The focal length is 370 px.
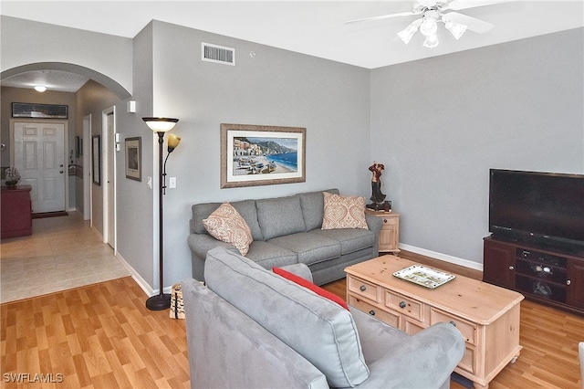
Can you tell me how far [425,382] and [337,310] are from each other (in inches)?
20.9

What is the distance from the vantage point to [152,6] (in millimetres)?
3178

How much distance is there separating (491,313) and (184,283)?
1.88 meters

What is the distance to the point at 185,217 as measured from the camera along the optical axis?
3854 millimetres

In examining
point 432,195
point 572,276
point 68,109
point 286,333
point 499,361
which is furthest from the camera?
point 68,109

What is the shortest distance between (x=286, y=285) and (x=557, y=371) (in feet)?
7.21

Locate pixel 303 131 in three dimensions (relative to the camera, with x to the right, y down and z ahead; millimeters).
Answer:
(149, -816, 4805)

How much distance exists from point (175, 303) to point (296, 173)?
88.8 inches

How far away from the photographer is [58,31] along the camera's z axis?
3611mm

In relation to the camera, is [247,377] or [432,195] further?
[432,195]

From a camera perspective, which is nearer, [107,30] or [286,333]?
[286,333]

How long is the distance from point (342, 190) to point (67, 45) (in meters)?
3.74

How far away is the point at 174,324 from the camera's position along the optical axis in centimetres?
315

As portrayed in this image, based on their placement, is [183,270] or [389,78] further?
[389,78]

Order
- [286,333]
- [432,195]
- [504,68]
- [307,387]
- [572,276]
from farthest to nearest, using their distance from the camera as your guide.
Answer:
[432,195]
[504,68]
[572,276]
[286,333]
[307,387]

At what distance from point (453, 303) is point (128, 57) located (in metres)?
3.96

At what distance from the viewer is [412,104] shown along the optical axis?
516 cm

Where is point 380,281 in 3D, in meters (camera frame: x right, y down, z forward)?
(0.68, 0.67, 2.84)

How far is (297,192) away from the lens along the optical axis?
4.85m

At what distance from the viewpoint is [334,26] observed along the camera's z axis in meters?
3.70

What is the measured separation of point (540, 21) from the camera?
11.4 ft

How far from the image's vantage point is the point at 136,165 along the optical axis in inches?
159

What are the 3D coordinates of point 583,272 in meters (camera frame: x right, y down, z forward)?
(2.63, 0.70, 3.32)
